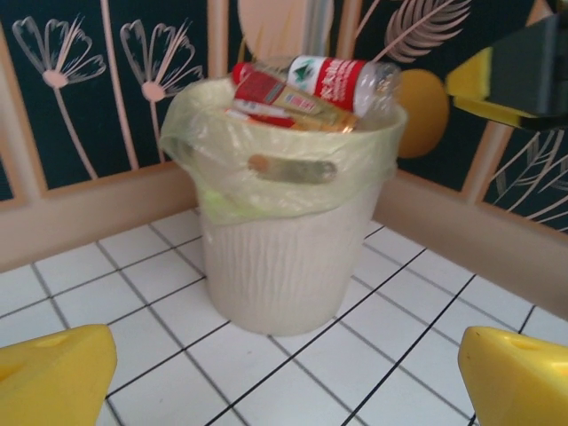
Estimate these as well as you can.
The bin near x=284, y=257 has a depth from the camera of 39.1 cm.
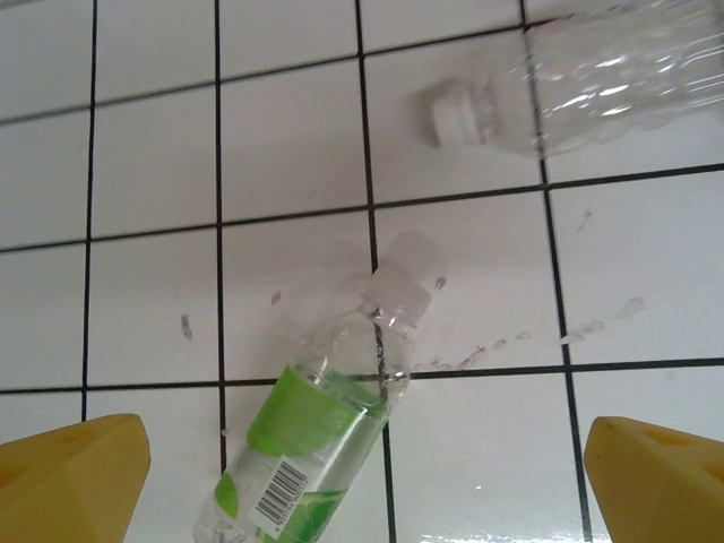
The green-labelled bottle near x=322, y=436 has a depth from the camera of 20.1 cm.
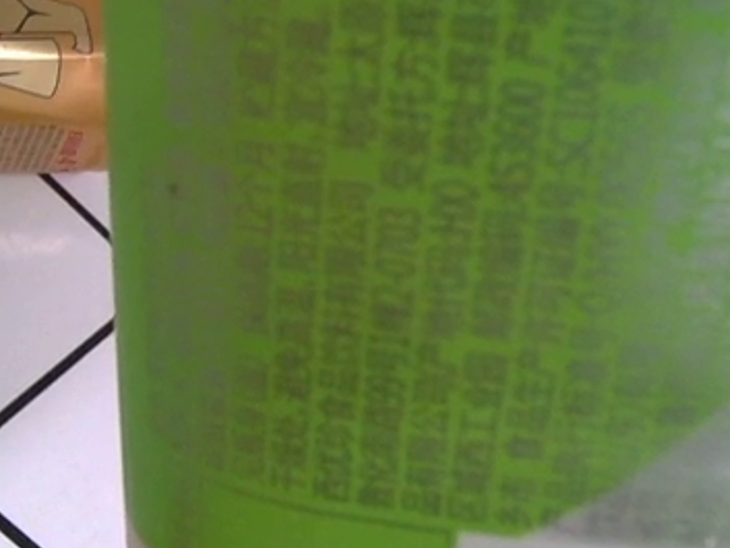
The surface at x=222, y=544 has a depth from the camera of 4.9 cm.
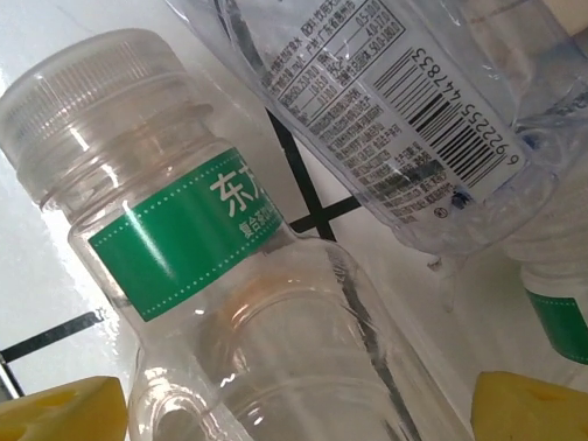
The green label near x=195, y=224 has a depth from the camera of 8.2 cm.
